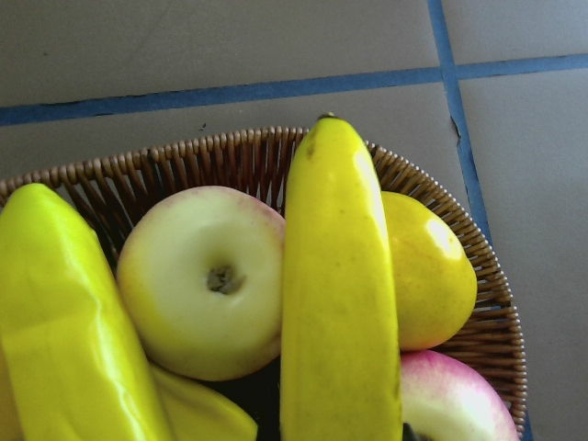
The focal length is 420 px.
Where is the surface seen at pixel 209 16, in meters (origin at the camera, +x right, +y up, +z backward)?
(-0.050, 0.119, -0.248)

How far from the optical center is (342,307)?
115mm

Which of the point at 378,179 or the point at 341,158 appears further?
the point at 378,179

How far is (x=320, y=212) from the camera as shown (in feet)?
0.410

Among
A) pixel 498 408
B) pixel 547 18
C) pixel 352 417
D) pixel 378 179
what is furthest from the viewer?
pixel 547 18

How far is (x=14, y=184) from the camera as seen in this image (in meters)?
0.171

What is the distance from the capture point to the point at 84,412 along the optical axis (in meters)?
0.116

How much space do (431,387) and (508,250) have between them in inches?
5.65

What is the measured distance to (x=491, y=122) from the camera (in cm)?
27.5

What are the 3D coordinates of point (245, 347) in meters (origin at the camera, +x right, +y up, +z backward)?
(-0.017, -0.044, -0.144)

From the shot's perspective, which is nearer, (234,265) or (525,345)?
(234,265)

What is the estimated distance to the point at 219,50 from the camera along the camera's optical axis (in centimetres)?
24.6

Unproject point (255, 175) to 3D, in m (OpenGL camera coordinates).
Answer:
(-0.019, 0.021, -0.203)

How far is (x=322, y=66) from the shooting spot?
0.843ft

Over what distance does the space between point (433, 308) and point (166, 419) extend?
104 millimetres

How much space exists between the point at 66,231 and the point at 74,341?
0.118 ft

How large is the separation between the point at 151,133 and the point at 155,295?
0.121 metres

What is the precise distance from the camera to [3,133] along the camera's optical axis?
0.220 metres

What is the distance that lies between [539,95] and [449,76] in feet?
0.217

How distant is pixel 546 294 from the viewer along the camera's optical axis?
0.880 ft

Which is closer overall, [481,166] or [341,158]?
[341,158]

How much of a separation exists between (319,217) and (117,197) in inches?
4.31

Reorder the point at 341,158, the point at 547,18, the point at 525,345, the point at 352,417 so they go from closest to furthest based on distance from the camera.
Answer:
1. the point at 352,417
2. the point at 341,158
3. the point at 525,345
4. the point at 547,18
